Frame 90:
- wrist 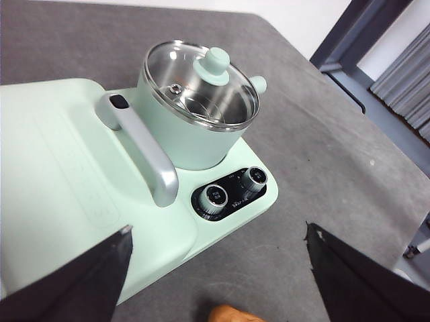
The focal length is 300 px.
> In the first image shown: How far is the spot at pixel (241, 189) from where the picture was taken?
Roughly 42.4 centimeters.
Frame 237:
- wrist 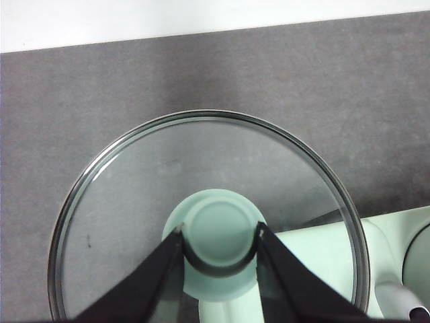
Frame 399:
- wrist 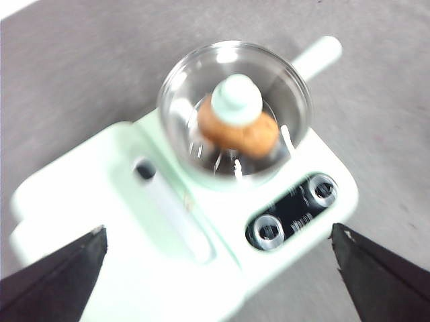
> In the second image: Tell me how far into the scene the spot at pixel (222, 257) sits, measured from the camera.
Roughly 10.9 centimeters.
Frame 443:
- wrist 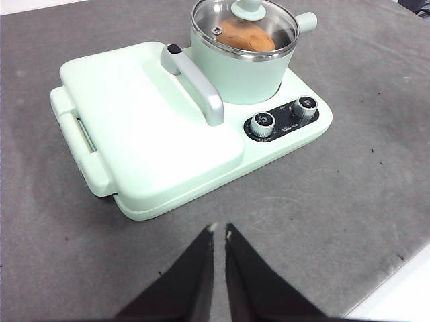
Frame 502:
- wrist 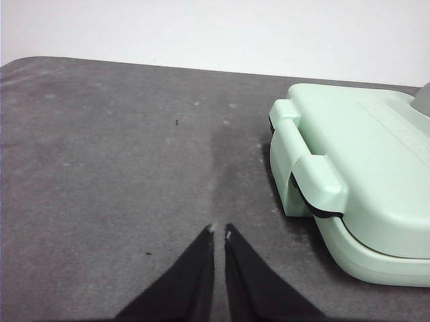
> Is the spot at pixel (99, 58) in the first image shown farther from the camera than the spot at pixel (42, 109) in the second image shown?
Yep.
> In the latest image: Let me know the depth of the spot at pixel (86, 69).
Roughly 61.6 centimeters.
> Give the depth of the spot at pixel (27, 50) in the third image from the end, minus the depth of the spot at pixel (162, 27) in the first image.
-22.2 centimeters.
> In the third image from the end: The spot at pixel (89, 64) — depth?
Roughly 48.8 centimeters.
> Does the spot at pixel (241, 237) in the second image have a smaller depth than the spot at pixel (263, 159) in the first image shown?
Yep.
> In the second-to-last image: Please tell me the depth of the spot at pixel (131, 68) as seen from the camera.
Roughly 43.9 centimeters.
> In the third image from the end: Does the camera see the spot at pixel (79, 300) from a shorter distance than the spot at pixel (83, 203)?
Yep.
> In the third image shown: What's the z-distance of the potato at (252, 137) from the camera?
Roughly 31.7 centimeters.
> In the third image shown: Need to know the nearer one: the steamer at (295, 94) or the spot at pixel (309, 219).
The steamer at (295, 94).
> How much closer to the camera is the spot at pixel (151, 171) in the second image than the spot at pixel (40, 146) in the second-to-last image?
8.7 centimeters.
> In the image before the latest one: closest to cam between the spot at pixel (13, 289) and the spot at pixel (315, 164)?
The spot at pixel (13, 289).
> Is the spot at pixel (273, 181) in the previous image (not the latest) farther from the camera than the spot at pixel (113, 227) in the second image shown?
Yep.
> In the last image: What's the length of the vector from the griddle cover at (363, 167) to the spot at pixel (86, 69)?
Roughly 57.1 centimeters.
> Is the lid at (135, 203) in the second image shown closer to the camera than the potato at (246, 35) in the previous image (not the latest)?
Yep.
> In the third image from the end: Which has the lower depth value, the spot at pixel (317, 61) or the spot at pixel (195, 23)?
The spot at pixel (317, 61).
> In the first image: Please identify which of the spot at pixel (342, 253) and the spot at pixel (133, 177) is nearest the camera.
The spot at pixel (342, 253).
